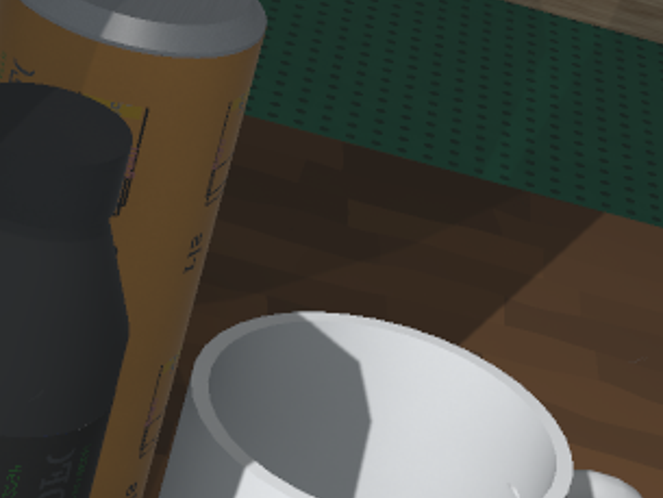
- How distant is the spot at (207,168) from the spot at (438,301) (cm)? Roughly is fine. Write numbers in words.
- Twenty-one centimetres.
- Let me know the depth of the spot at (124,11). [cm] Roughly is fine. Write numbers in words.
- Forty-six centimetres.
- Say which is more distant from the camera: the spot at (305,446) or the spot at (438,301).
- The spot at (438,301).
- What distance is there between the spot at (57,496) and the spot at (124,11) (cm)? Roughly is fine. Write numbers in words.
- Nine centimetres.
